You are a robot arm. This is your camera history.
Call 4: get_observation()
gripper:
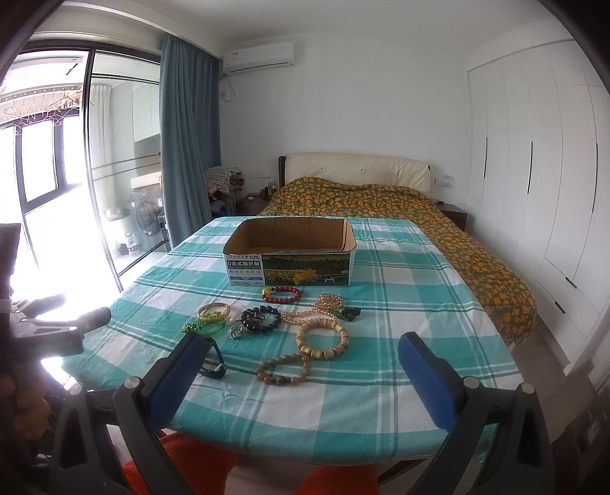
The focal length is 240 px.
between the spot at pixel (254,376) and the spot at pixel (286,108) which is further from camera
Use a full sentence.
Of the two, the spot at pixel (254,376) and the spot at pixel (286,108), the farther is the spot at pixel (286,108).
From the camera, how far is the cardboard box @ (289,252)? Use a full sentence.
Seen from the camera, the cardboard box @ (289,252) lies at a depth of 0.48 meters.
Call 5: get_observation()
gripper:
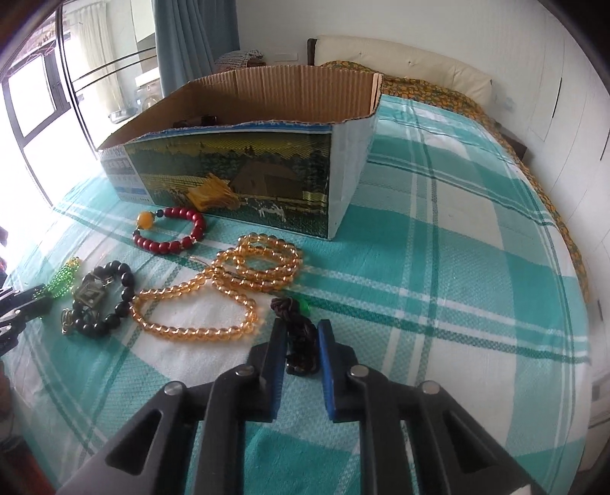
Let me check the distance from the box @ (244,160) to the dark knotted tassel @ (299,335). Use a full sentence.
Going straight from the box @ (244,160) to the dark knotted tassel @ (299,335) covers 0.11 meters.
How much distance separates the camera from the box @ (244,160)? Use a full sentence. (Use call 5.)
The box @ (244,160) has a depth from the camera of 0.13 meters.
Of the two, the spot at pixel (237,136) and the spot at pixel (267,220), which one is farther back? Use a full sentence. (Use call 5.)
Between the spot at pixel (237,136) and the spot at pixel (267,220), the one lying at greater depth is the spot at pixel (267,220).
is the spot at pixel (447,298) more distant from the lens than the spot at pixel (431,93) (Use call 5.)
Nope.
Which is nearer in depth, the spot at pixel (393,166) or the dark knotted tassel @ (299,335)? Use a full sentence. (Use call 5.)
Of the spot at pixel (393,166) and the dark knotted tassel @ (299,335), the shallower in depth is the dark knotted tassel @ (299,335).
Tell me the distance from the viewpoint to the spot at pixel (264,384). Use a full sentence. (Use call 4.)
From the look of it, the spot at pixel (264,384) is 0.30 meters from the camera.
